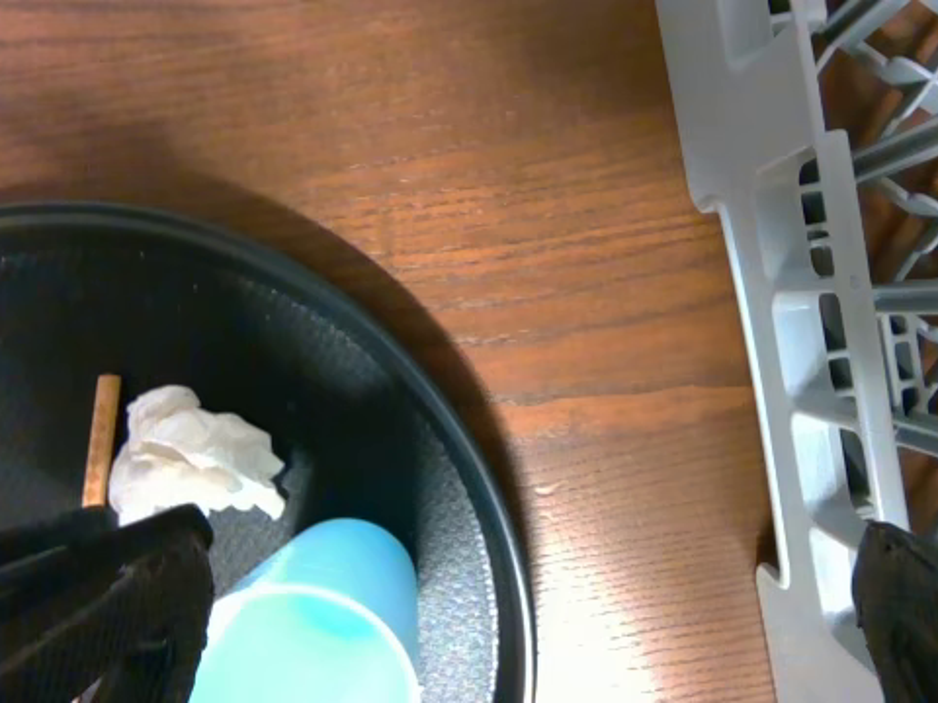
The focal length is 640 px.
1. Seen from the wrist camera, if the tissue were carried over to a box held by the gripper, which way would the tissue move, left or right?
Right
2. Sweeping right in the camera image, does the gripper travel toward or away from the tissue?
Away from
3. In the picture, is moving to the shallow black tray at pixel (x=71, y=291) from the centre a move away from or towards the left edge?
Towards
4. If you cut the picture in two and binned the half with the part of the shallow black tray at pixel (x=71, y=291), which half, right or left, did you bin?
Left
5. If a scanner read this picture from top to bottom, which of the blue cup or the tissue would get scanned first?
The tissue
